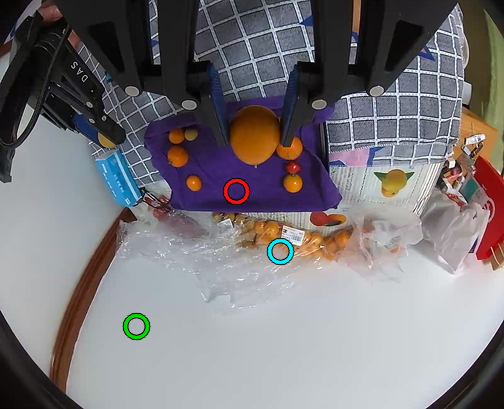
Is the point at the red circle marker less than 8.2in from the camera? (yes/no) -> no
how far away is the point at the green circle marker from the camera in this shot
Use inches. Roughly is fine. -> 15in
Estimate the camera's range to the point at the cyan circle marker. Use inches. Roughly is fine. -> 17in
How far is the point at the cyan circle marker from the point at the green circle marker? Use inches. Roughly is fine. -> 19in
